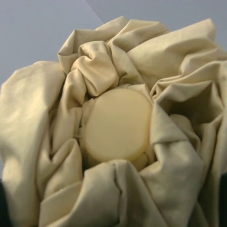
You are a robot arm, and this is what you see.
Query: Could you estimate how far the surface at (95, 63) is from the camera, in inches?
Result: 3.6 inches
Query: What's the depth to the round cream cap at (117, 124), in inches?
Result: 3.1 inches
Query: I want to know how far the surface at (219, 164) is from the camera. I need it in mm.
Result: 67 millimetres
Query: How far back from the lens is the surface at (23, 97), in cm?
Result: 8.1 centimetres
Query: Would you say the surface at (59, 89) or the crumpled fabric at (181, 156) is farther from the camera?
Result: The surface at (59, 89)
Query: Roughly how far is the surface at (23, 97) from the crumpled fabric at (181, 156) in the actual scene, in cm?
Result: 6.3 centimetres
